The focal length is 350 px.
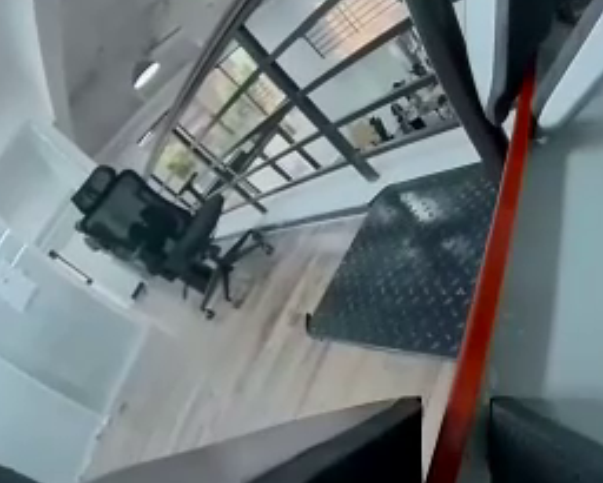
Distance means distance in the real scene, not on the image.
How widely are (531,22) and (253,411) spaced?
1.583 m

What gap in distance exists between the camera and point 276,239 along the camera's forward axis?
246.2 centimetres

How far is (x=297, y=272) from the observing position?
1.888 meters

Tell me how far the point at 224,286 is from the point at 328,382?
126.7cm

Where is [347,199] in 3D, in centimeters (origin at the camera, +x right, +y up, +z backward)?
(21.3, 20.4, -173.2)

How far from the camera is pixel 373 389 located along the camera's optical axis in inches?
39.24

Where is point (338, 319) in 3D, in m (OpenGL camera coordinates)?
(0.096, -0.222, -1.027)

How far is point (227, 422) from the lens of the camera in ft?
5.184

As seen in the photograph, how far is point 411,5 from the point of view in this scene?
7.18 inches

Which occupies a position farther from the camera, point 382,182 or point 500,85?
point 382,182

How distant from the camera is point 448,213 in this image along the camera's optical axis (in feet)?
2.957

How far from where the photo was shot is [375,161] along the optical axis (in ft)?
5.151

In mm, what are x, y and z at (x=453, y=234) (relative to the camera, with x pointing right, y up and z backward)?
(371, 16, -834)

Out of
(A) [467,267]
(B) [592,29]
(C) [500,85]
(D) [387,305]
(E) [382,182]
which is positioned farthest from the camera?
(E) [382,182]

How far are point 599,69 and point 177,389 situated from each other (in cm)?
262.6

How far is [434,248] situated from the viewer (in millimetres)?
864

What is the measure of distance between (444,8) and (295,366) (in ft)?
4.494

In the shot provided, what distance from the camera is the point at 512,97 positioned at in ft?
0.485

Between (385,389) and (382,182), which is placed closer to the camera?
(385,389)

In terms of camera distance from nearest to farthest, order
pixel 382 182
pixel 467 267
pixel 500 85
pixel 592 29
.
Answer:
pixel 592 29
pixel 500 85
pixel 467 267
pixel 382 182

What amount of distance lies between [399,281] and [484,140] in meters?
0.703

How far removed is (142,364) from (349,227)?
2.924 meters

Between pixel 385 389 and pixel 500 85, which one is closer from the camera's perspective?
pixel 500 85
